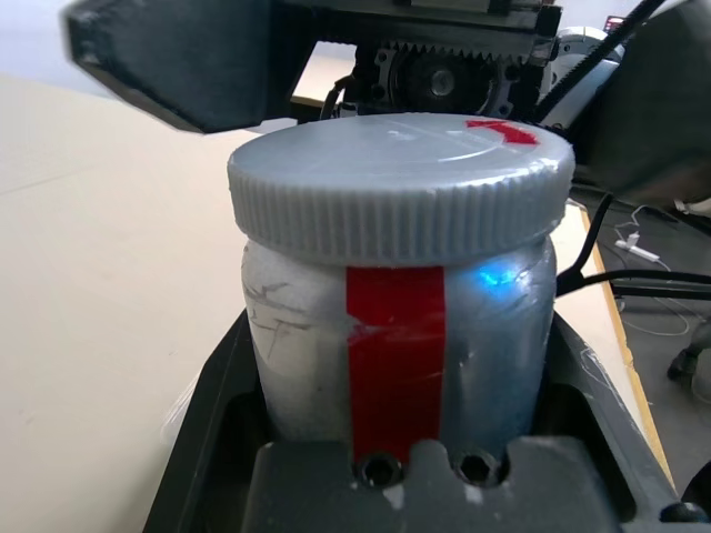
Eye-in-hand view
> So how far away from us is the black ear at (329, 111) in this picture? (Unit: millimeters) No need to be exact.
This image doesn't seem to have a black ear in it.
